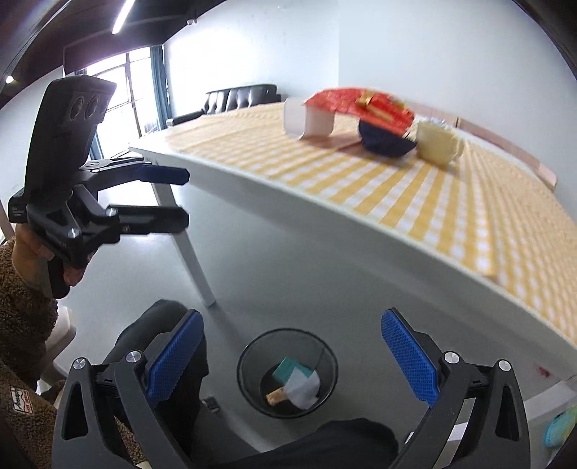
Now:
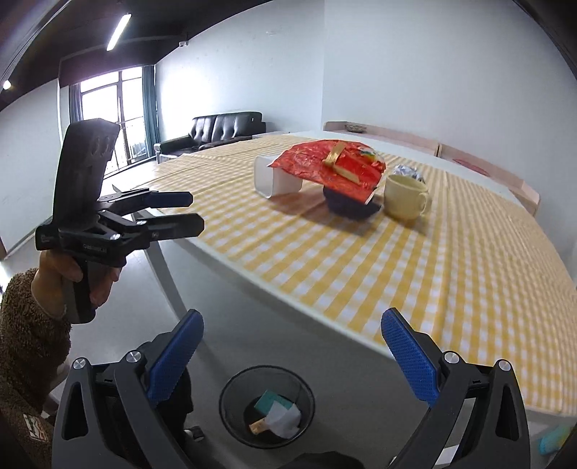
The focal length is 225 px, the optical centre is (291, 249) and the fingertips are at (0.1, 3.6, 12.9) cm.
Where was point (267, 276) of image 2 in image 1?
[311, 190]
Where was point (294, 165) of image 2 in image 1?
[328, 103]
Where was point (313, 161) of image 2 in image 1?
[346, 101]
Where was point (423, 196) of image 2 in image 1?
[455, 140]
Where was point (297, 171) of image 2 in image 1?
[331, 107]
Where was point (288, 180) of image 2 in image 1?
[320, 121]
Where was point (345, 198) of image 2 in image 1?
[382, 131]
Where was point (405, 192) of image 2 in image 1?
[438, 135]
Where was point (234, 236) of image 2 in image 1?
[269, 162]
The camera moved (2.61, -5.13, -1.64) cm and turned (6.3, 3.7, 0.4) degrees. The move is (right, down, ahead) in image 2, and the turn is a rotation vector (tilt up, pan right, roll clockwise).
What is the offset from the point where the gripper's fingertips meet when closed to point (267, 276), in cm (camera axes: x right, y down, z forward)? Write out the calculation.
In image 1: (311, 190)
Lens distortion: small
Without the rotation = (311, 190) rotated by (-6.3, -3.7, -0.4) degrees = (296, 216)
Shift in y = 216 - 276 = -60 px
Pixels from centre = 216 - 249 = -33 px
Depth = (focal length × move down - pixels from centre × move ahead) / shift = (225 × (-5.13) - (-33) × (-1.64)) / (-60) = (-1154.25 - 54.12) / (-60) = -1208.37 / (-60) = 20.1 cm
Right of the camera = (x - centre x) × depth / focal length = (267 - 291) × 20.1 / 225 = -2.1 cm
Down from the camera = (y - centre y) × depth / focal length = (276 - 249) × 20.1 / 225 = 2.4 cm
From the fingertips = (right, down, depth) - fingertips = (-2.1, 2.4, 20.1) - (0.1, 3.6, 12.9) = (-2.2, -1.2, 7.2) cm
Between the fingers? no
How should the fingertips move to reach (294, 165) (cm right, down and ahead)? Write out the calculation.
In image 1: (328, 103)
Lens distortion: too large to triangulate
Depth by eye ≈ 28.2 cm
Right of the camera ≈ 0.4 cm
Down from the camera ≈ -11.1 cm
From the fingertips = (right, down, depth) - fingertips = (0.4, -11.1, 28.2) - (0.1, 3.6, 12.9) = (0.3, -14.7, 15.3) cm
Between the fingers? no
